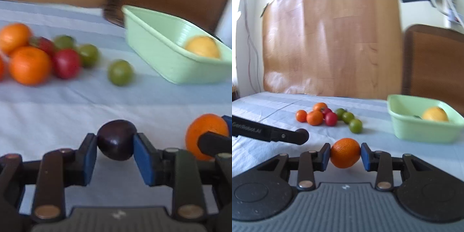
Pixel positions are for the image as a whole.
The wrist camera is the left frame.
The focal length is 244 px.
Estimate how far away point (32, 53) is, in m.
0.210
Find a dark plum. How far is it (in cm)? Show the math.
Location: (116, 144)
Edges: (112, 159), (119, 119)
Apparent size = √((119 − 112)² + (159 − 119)²) = 41 px
Real size ≈ 2.6 cm
Distance from the camera = focal length × real size / apparent size = 244 × 2.6 / 41 = 15.5 cm
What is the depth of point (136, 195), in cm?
15.9
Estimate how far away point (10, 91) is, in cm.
20.1
